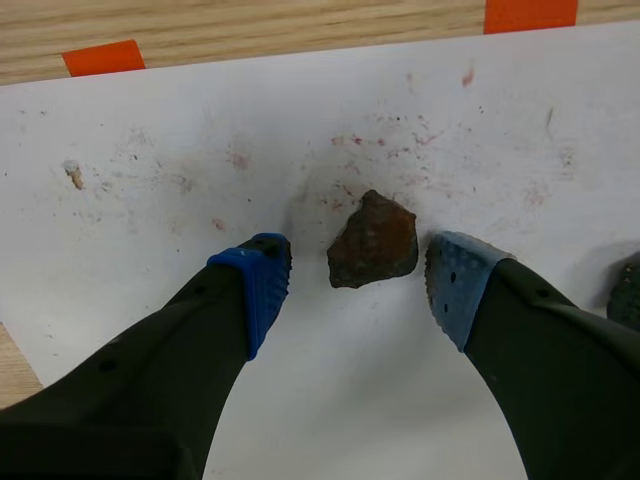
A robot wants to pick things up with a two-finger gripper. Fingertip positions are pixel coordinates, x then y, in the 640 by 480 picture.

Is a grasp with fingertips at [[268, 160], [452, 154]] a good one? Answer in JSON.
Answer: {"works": false, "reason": "misses"}

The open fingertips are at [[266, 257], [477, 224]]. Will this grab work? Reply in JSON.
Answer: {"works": true}

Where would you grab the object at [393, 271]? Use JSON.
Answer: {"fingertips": [[287, 246], [452, 228]]}

